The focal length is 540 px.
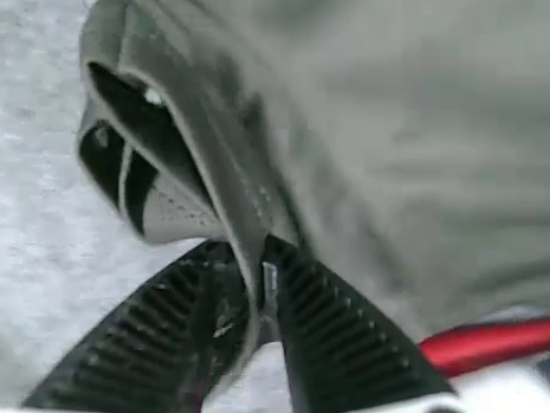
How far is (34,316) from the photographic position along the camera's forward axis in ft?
0.677

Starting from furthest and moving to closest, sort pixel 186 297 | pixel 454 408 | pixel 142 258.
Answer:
pixel 142 258 > pixel 186 297 > pixel 454 408

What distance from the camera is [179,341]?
99 millimetres

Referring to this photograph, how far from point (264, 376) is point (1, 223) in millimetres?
110

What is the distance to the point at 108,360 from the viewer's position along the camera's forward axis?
3.64 inches

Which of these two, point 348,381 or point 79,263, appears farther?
point 79,263

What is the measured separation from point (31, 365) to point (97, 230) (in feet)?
0.256

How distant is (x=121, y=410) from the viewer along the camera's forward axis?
0.275 ft

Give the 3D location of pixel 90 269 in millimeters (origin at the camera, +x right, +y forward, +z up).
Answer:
(-65, 191, -22)

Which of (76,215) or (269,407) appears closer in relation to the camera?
(76,215)

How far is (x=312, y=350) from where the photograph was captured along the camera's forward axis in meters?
0.099

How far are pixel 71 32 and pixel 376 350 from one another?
11.4 centimetres

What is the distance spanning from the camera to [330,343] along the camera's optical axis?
100 mm

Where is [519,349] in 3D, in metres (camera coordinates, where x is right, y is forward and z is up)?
(0.074, 0.165, -0.043)

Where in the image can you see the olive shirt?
[444,79]

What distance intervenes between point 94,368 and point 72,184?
0.095 meters

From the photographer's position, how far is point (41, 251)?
18.9cm

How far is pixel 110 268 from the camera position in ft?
0.623
